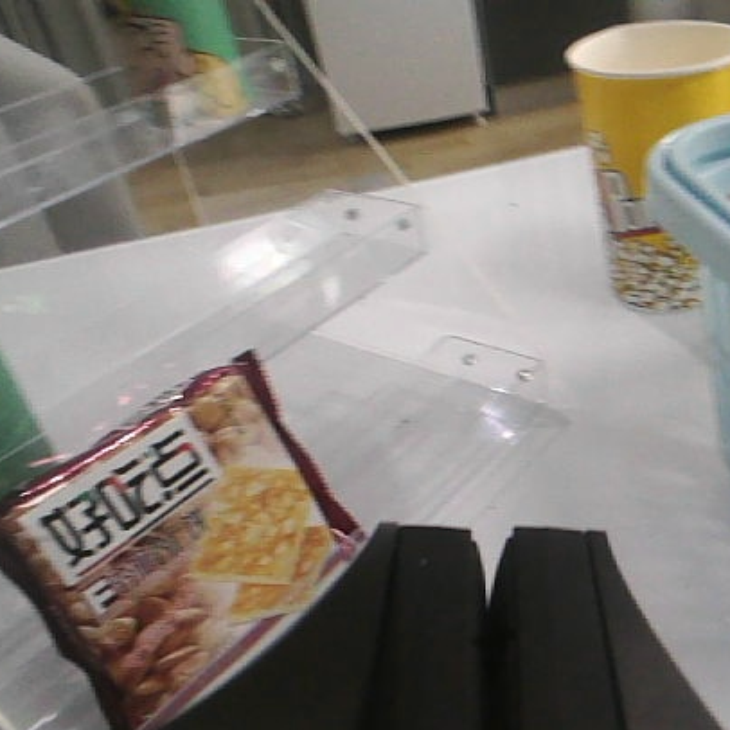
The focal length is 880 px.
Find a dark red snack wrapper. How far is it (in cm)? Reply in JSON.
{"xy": [173, 547], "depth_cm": 37.8}
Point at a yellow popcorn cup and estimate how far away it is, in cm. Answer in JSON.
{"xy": [653, 76], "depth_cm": 54.4}
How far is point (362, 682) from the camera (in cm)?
7.9
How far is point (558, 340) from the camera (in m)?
0.64
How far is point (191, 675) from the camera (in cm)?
38.4
